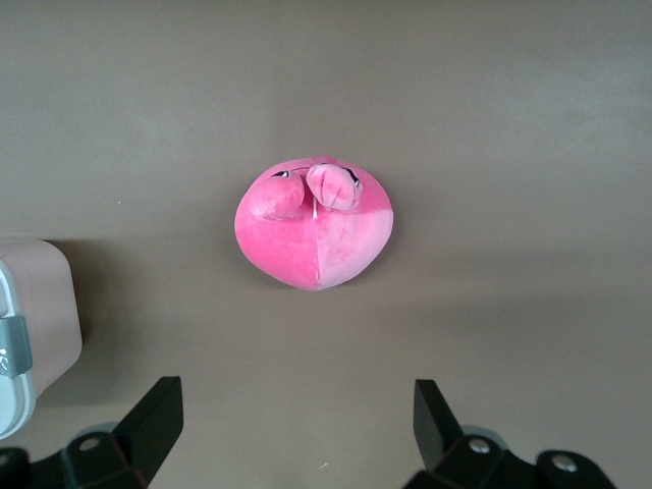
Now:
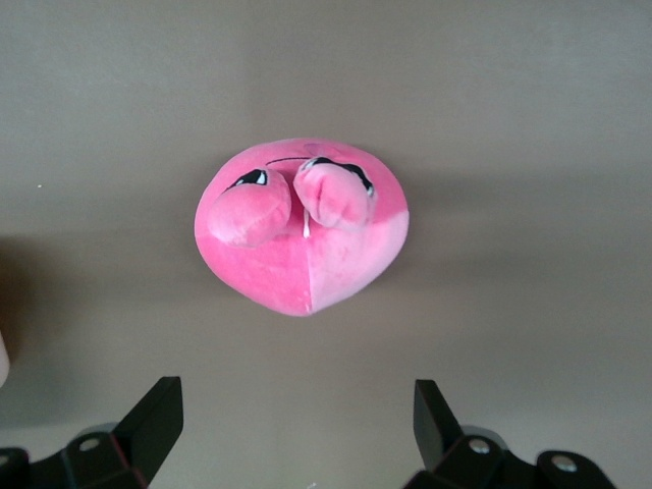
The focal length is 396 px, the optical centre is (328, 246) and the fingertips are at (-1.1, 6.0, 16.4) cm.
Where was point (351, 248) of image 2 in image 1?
[347, 229]
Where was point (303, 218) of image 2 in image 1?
[312, 205]
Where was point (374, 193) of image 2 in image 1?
[359, 184]
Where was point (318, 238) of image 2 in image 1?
[323, 219]
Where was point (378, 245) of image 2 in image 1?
[368, 230]
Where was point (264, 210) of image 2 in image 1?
[286, 190]
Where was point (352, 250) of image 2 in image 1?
[348, 231]
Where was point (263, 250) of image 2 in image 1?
[285, 230]
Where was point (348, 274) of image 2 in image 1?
[346, 251]
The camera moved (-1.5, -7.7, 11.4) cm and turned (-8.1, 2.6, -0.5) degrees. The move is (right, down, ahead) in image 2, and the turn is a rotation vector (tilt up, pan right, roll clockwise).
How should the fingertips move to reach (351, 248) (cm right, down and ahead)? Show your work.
In image 1: (347, 229)
Lens distortion: small
With the camera's turn undone = (347, 229) rotated by (8.1, -2.6, 0.5) degrees = (330, 172)
Shift in y = 172 − 248 = -76 px
Pixels from centre = 172 − 246 = -74 px
Depth = (focal length × move down − pixels from centre × move ahead) ÷ shift = (396 × (-7.7) − (-74) × 11.4) ÷ (-76) = (-3049.2 − (-843.6)) ÷ (-76) = -2205.6 ÷ (-76) = 29.0 cm
Right of the camera = (x − centre x) × depth ÷ focal length = (351 − 328) × 29.0 ÷ 396 = 1.7 cm
Down from the camera = (y − centre y) × depth ÷ focal length = (248 − 246) × 29.0 ÷ 396 = 0.1 cm
From the fingertips = (right, down, depth) − fingertips = (1.7, 0.1, 29.0) − (-1.1, 6.0, 16.4) = (2.8, -5.9, 12.6) cm
Between the fingers? no
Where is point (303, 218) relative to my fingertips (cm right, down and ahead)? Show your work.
In image 1: (312, 205)
Lens distortion: small
With the camera's turn undone = (312, 205) rotated by (8.1, -2.6, 0.5) degrees = (294, 147)
Shift in y = 147 − 218 = -71 px
Pixels from centre = 147 − 246 = -99 px
Depth = (focal length × move down − pixels from centre × move ahead) ÷ shift = (396 × (-7.7) − (-99) × 11.4) ÷ (-71) = (-3049.2 − (-1128.6)) ÷ (-71) = -1920.6 ÷ (-71) = 27.1 cm
Right of the camera = (x − centre x) × depth ÷ focal length = (303 − 328) × 27.1 ÷ 396 = -1.7 cm
Down from the camera = (y − centre y) × depth ÷ focal length = (218 − 246) × 27.1 ÷ 396 = -1.9 cm
From the fingertips = (right, down, depth) − fingertips = (-1.7, -1.9, 27.1) − (-1.1, 6.0, 16.4) = (-0.6, -7.9, 10.7) cm
Between the fingers? no
